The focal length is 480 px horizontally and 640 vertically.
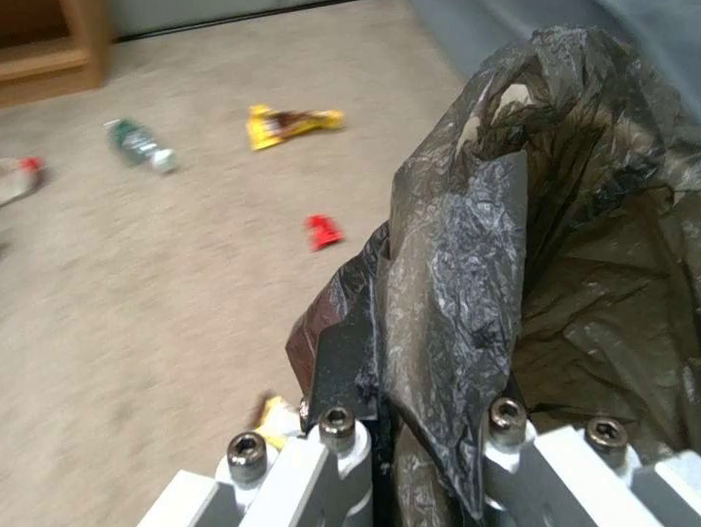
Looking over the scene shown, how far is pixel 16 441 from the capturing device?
0.599m

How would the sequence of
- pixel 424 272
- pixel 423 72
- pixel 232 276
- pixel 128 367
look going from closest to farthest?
pixel 424 272, pixel 128 367, pixel 232 276, pixel 423 72

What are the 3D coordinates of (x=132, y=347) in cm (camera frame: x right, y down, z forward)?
(-31.3, 9.1, 68.3)

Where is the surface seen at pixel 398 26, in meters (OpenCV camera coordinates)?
(0.140, -0.513, 1.380)

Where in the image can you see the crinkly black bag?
(575, 244)

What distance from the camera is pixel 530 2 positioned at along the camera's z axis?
27.76 inches

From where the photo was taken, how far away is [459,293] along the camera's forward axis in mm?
117

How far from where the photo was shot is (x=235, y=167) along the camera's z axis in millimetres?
967

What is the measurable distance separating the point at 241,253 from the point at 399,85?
55.5 cm

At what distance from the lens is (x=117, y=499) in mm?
538

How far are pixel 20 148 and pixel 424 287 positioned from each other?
1.241 meters

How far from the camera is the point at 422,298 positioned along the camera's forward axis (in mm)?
118

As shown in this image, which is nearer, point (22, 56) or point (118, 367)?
point (118, 367)

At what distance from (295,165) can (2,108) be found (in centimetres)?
81.7

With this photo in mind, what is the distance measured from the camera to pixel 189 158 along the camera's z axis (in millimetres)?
1001

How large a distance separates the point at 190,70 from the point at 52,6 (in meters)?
0.432

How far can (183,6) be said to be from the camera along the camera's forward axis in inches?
57.77

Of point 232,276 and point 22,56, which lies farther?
point 22,56
